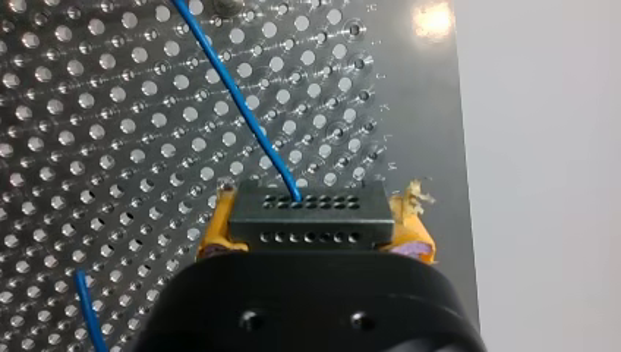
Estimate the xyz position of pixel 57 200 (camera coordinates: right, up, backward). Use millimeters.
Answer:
(-169, -13, -296)

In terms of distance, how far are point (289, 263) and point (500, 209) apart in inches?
11.03

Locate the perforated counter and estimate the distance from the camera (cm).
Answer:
(110, 147), 28.5 cm

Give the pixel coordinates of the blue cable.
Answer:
[242,103]

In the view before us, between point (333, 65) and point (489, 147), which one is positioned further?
point (489, 147)

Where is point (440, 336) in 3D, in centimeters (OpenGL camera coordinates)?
(2.1, -2.4, -6.9)

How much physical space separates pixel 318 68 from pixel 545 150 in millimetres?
174

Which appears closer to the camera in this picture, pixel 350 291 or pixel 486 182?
pixel 350 291

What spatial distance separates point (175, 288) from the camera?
81 millimetres

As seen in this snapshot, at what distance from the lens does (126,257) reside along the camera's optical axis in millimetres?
310

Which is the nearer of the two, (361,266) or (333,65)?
(361,266)

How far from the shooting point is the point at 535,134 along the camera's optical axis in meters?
0.309

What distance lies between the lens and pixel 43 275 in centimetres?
31.2

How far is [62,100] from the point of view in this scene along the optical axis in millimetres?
275

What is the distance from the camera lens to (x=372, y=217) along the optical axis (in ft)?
0.380

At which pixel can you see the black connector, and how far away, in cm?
(306, 210), 11.9 cm

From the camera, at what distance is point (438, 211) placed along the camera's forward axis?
311 millimetres

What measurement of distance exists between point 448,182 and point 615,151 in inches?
5.03

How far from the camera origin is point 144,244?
1.004 ft

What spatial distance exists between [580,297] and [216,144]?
311mm
